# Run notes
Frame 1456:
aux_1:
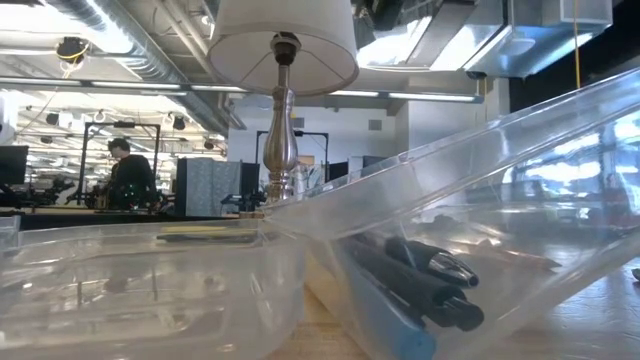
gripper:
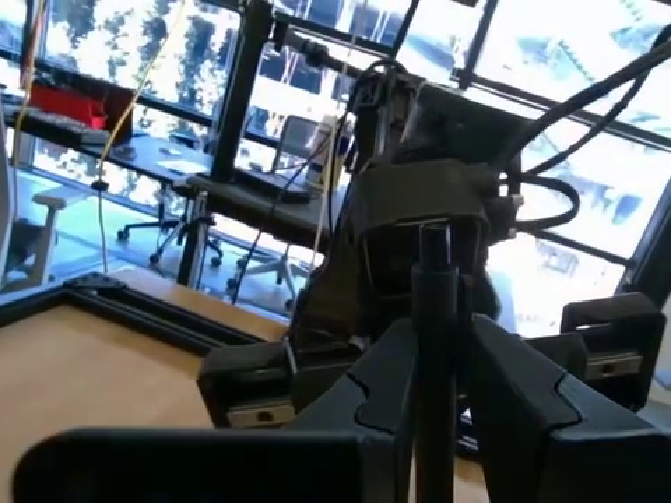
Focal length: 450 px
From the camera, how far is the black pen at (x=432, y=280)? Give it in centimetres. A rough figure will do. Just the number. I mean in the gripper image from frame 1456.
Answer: 10
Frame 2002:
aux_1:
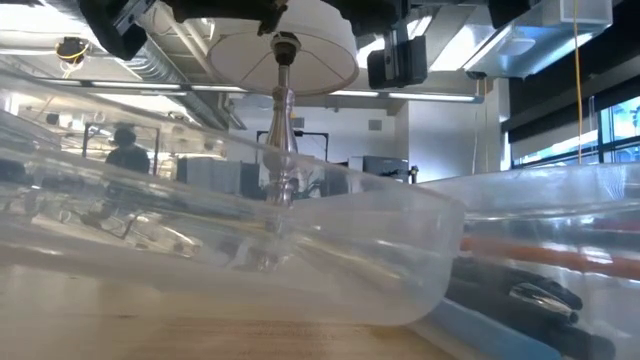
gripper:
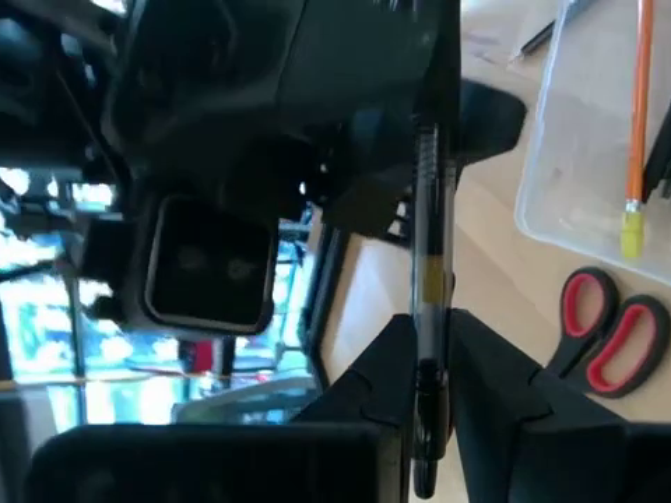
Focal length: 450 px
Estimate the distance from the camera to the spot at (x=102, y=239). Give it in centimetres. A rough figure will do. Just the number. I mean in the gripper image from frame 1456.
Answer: 266
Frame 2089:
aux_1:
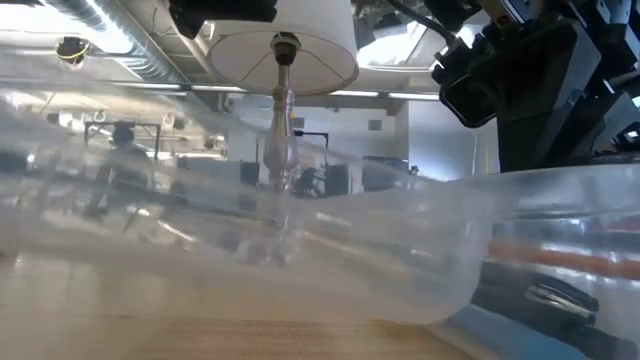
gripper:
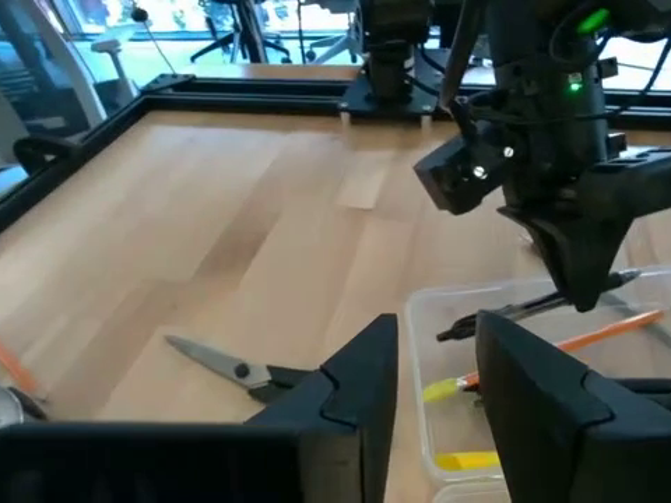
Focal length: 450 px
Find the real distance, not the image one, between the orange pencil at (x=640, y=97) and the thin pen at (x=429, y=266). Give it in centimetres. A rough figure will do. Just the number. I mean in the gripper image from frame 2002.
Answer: 22
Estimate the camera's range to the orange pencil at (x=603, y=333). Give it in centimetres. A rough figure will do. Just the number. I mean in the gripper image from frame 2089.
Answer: 31
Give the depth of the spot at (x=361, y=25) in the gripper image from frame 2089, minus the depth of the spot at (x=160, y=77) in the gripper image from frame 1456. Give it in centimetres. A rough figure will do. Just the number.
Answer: -257
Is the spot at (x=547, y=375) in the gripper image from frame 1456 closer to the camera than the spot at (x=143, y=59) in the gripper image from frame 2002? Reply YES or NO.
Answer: YES.
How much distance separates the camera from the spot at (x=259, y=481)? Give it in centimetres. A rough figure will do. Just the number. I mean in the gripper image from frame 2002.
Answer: 4
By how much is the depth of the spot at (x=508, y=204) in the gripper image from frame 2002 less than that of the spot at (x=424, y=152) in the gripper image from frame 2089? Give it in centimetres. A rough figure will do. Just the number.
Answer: 17
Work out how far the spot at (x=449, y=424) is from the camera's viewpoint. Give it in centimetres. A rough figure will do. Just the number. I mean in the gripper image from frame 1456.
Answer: 10
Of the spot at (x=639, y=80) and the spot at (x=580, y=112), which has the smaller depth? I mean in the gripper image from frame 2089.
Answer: spot at (x=580, y=112)
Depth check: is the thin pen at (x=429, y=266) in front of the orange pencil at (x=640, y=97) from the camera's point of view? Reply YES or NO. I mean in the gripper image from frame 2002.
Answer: YES.
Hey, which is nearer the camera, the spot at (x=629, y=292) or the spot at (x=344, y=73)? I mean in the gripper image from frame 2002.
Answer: spot at (x=344, y=73)
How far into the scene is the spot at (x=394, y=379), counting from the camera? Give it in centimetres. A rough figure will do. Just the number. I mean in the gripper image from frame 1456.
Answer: 7
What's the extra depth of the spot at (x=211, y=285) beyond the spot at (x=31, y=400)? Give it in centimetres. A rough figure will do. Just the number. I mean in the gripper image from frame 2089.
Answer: 7
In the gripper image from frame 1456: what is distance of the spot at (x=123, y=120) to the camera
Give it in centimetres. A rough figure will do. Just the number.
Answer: 220
